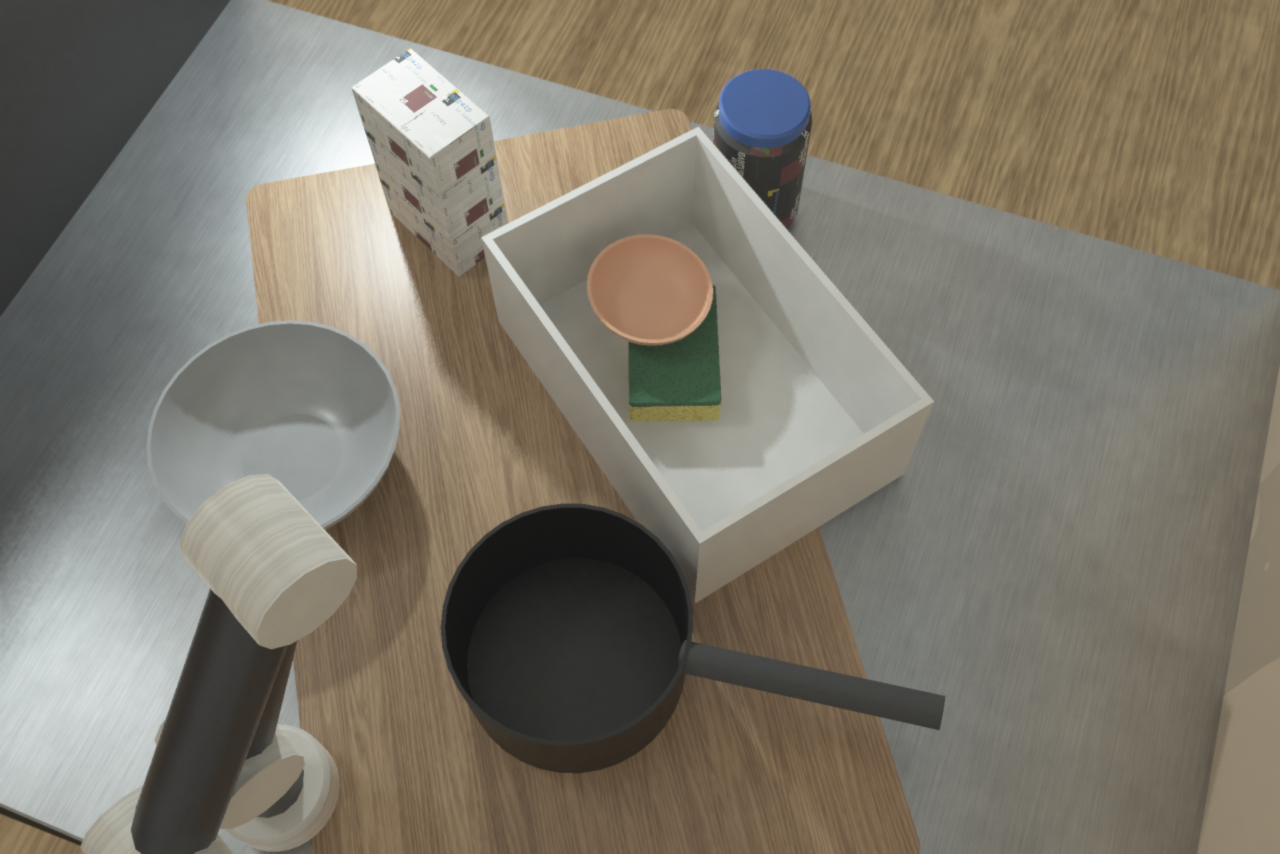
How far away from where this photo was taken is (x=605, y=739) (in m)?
0.804

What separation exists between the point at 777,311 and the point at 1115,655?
37.3cm

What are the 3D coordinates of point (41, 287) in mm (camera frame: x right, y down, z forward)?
(-520, -121, 1083)

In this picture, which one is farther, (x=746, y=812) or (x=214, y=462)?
(x=214, y=462)

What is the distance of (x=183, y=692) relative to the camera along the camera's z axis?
0.661 m

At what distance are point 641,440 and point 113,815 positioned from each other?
472 mm

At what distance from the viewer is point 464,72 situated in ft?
3.913

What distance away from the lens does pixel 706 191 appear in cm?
103.7

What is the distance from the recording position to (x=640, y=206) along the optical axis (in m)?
1.033

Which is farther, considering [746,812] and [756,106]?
[756,106]

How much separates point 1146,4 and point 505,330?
1.636 metres

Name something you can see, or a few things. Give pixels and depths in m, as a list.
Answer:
- pot [604, 643]: 0.924 m
- jar [766, 136]: 0.977 m

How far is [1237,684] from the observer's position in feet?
2.908

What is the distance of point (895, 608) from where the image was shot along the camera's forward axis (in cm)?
94.0

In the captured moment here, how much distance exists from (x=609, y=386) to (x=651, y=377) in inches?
1.91

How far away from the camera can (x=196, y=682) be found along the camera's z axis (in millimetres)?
653

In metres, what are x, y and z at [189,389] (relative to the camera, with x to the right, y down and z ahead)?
(-0.356, -0.030, 0.985)

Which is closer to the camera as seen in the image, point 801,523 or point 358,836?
point 358,836
